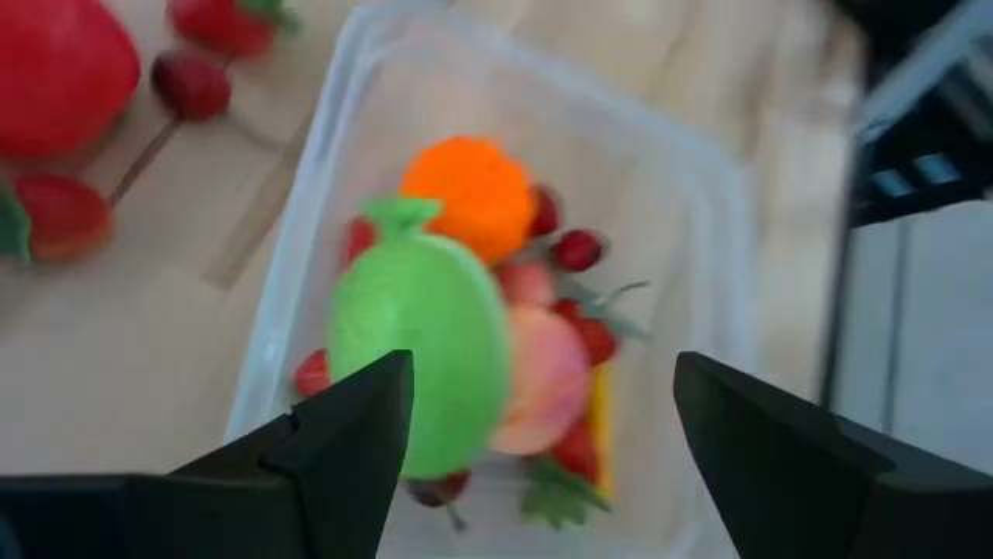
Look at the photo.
To tow the large strawberry seen at [233, 25] over to the green fruit seen at [415, 297], which way should the robot drag it, right or left?
(A) left
(B) right

B

A hand reaching in from which edge of the photo is more likely to knock the large strawberry seen at [233, 25], left or right?
(A) right
(B) left

B

Sorting the green fruit seen at [415, 297] and the large strawberry seen at [233, 25] by pixel row counted from the top, largest first, which ends up first in the list: the large strawberry seen at [233, 25] or the green fruit seen at [415, 297]?
(A) the large strawberry
(B) the green fruit

B

